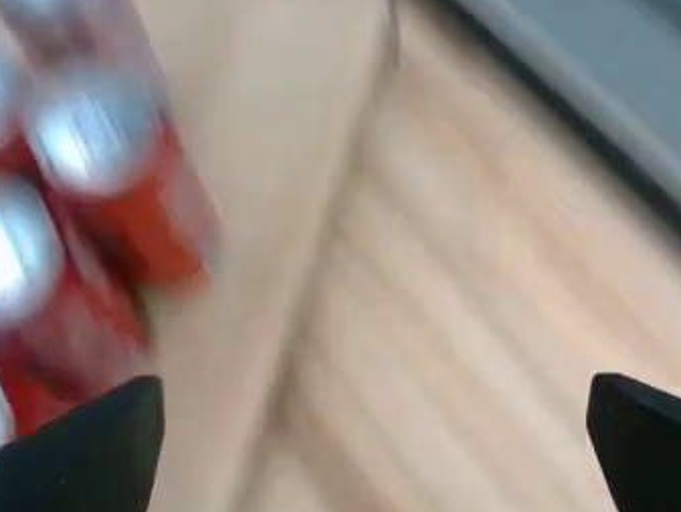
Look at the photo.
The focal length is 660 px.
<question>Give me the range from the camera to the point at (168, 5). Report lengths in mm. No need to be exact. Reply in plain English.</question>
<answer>Seen from the camera, the point at (168, 5) lies at a depth of 476 mm.</answer>
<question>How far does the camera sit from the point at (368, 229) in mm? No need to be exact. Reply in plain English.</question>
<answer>By my estimate, the point at (368, 229) is 439 mm from the camera.</answer>
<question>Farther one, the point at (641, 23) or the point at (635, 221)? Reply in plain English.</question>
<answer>Looking at the point at (641, 23) and the point at (635, 221), the one further back is the point at (641, 23).</answer>
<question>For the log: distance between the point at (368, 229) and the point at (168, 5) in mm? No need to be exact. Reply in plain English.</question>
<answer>A string stretched from the point at (368, 229) to the point at (168, 5) would measure 220 mm.</answer>
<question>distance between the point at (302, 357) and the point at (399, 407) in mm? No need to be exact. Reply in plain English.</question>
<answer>In the real scene, the point at (302, 357) and the point at (399, 407) are separated by 66 mm, point to point.</answer>
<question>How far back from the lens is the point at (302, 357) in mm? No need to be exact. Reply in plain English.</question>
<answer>The depth at the point at (302, 357) is 402 mm.</answer>
